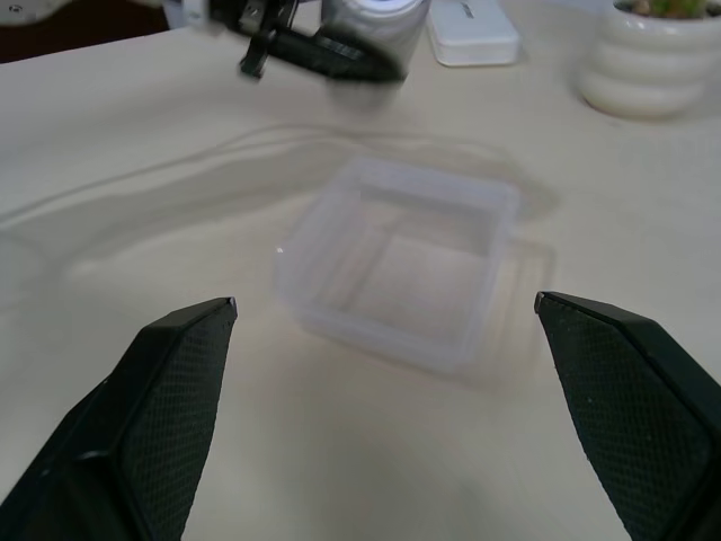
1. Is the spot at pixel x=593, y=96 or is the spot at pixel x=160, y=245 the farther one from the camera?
spot at pixel x=593, y=96
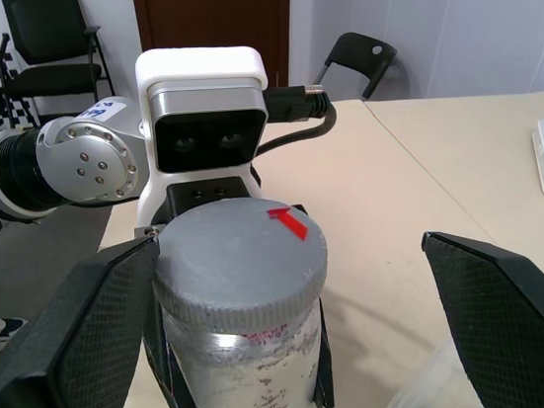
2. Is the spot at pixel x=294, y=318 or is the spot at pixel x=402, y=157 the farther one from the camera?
spot at pixel x=402, y=157
